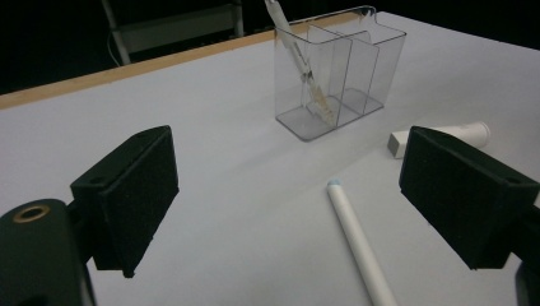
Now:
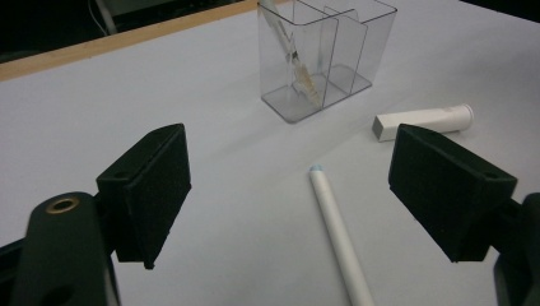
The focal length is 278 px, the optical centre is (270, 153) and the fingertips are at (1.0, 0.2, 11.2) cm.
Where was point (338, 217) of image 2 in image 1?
[359, 230]
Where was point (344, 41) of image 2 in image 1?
[357, 62]
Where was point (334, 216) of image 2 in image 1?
[355, 229]
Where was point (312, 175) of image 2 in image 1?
[330, 189]
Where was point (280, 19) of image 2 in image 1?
[296, 40]
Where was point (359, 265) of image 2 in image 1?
[385, 280]
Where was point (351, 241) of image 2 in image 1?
[375, 257]
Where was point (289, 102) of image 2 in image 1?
[304, 122]
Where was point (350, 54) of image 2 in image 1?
[363, 76]
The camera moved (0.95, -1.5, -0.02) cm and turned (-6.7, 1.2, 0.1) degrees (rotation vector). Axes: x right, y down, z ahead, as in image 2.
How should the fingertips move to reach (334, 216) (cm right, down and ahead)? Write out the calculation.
Same point in image 1: (355, 229)
Lens distortion: small
Corrected for the turn = (355, 229) rotated by (6.7, -1.2, -0.1) degrees = (347, 195)
Disparity in y = 195 - 216 = -21 px
Pixels from centre = 195 - 153 = 42 px
Depth = (focal length · move down - pixels from centre · move ahead) / disparity = (278 · (-1.5) - 42 · (-0.02)) / (-21) = (-417 - (-0.84)) / (-21) = -416.16 / (-21) = 19.8 cm
Right of the camera = (x - centre x) · depth / focal length = (334 - 270) · 19.8 / 278 = 4.6 cm
Down from the camera = (y - centre y) · depth / focal length = (216 - 153) · 19.8 / 278 = 4.5 cm
Offset = (right, down, depth) - fingertips = (4.6, 4.5, 19.8) - (1.0, 0.2, 11.2) = (3.6, 4.3, 8.6) cm
Between the fingers? no
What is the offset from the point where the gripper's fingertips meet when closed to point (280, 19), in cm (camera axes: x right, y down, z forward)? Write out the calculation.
Same point in image 1: (296, 40)
Lens distortion: small
Corrected for the turn = (296, 40) rotated by (6.7, -1.2, -0.1) degrees = (291, 0)
Disparity in y = 0 - 19 = -19 px
Pixels from centre = 0 - 153 = -153 px
Depth = (focal length · move down - pixels from centre · move ahead) / disparity = (278 · (-1.5) - (-153) · (-0.02)) / (-19) = (-417 - 3.06) / (-19) = -420.06 / (-19) = 22.1 cm
Right of the camera = (x - centre x) · depth / focal length = (280 - 270) · 22.1 / 278 = 0.8 cm
Down from the camera = (y - centre y) · depth / focal length = (19 - 153) · 22.1 / 278 = -10.7 cm
Offset = (right, down, depth) - fingertips = (0.8, -10.7, 22.1) - (1.0, 0.2, 11.2) = (-0.2, -10.9, 10.9) cm
Between the fingers? no
